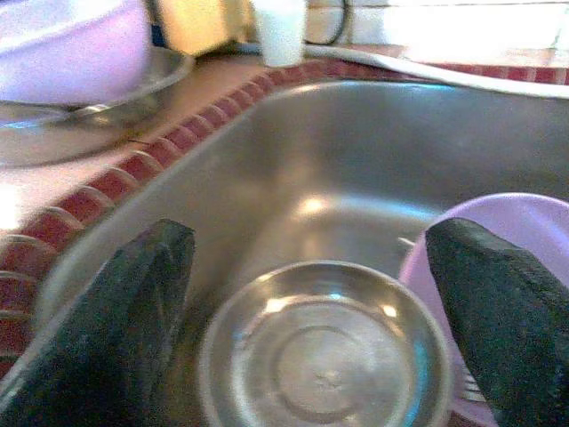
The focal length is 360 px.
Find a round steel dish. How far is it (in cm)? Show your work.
Pixel: (324, 357)
Endpoints: (201, 344), (444, 344)
Size in the image = 444 - 201 = 243 px
True size: about 16.1 cm
Distance = focal length * true size / size in the image = 360 * 16.1 / 243 = 23.9 cm
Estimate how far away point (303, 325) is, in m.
0.272
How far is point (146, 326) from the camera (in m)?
0.068
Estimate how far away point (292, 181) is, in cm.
34.7
